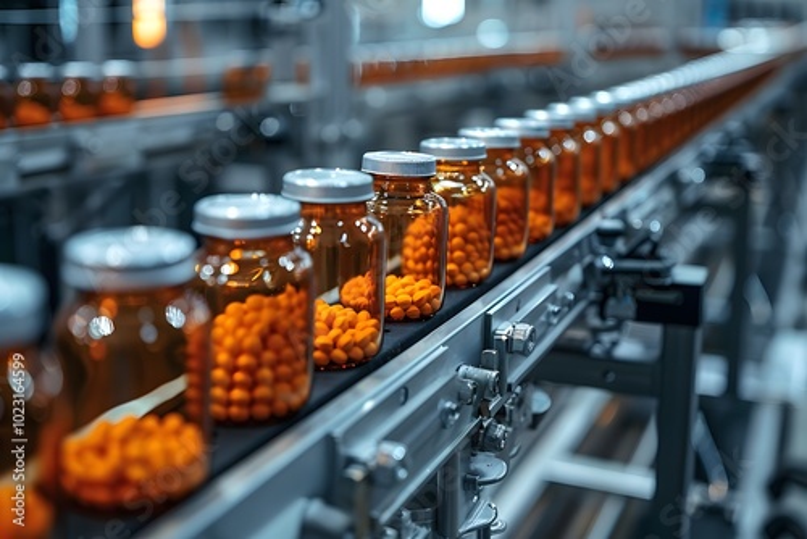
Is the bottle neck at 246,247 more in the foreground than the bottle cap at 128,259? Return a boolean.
False

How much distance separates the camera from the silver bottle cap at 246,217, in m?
0.618 m

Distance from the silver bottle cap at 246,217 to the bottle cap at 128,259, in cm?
7.9 cm

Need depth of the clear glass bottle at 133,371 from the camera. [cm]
57.2 cm

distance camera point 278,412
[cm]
64.8 cm

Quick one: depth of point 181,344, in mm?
584 mm

